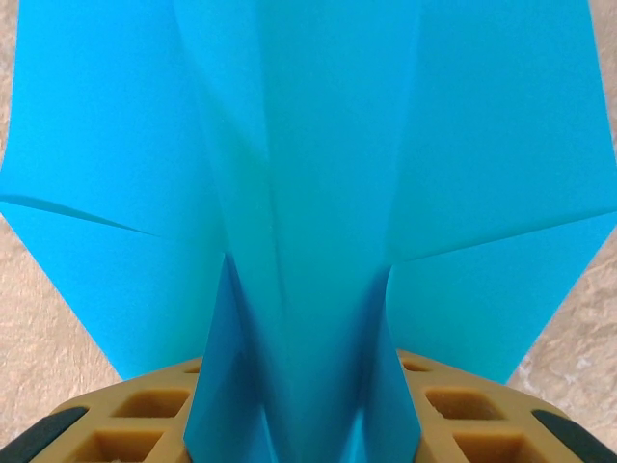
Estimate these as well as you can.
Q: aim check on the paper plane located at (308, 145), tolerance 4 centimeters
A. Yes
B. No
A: B.
